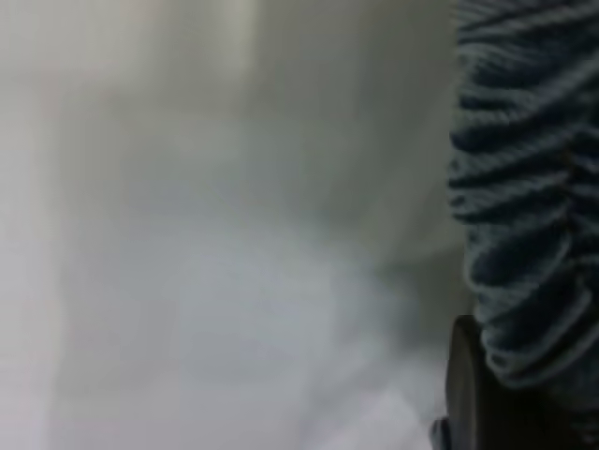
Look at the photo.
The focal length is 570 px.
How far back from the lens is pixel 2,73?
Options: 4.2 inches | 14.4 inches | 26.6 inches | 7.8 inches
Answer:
4.2 inches
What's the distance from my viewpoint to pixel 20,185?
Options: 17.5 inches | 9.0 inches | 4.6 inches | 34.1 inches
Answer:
4.6 inches
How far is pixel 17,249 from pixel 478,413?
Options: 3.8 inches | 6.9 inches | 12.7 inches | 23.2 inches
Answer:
3.8 inches
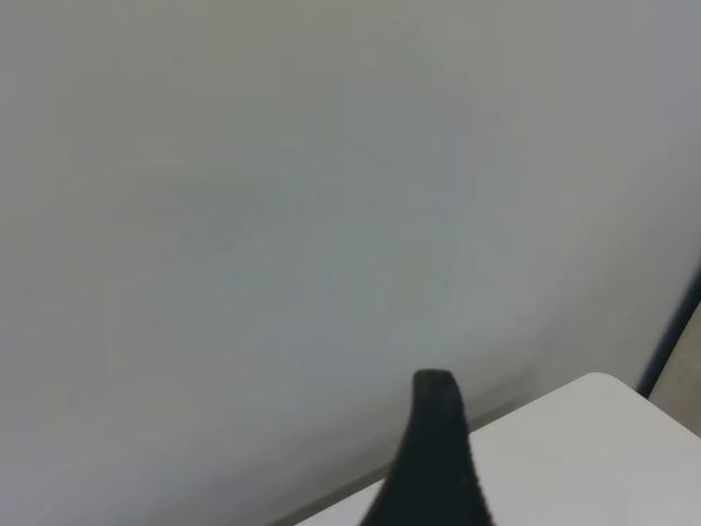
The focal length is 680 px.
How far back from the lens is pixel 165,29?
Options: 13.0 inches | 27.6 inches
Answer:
13.0 inches
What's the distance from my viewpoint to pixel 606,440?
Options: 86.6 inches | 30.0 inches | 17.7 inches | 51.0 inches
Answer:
30.0 inches
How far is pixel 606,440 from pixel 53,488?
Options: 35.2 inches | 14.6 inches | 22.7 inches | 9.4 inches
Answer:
22.7 inches
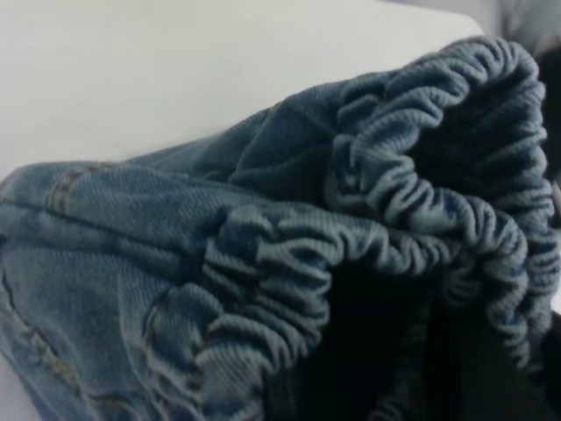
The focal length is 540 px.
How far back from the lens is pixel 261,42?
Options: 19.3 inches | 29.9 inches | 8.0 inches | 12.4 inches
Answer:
19.3 inches
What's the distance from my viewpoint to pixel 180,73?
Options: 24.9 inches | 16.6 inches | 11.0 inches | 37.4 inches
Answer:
16.6 inches
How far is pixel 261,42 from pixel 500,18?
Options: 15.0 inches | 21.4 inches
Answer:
21.4 inches
